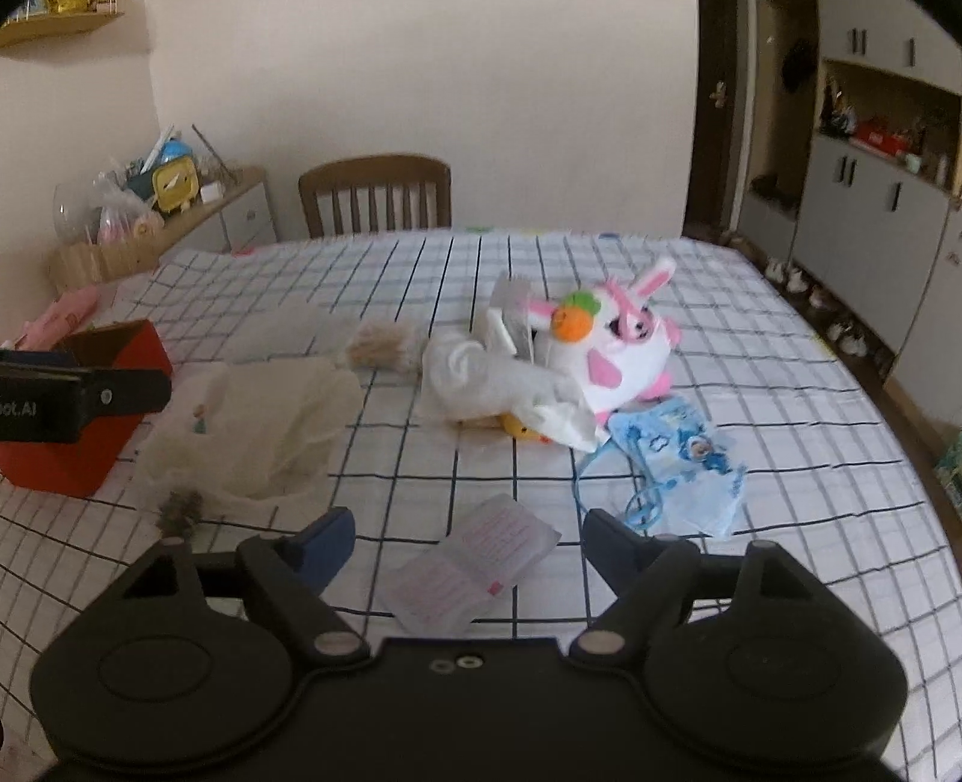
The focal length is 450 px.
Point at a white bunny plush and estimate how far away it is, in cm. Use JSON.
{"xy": [602, 335], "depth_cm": 26.6}
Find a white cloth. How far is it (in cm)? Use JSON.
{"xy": [469, 381], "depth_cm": 30.8}
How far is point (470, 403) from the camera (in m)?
0.304
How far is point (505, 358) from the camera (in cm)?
29.4
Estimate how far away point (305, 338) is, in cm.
41.7
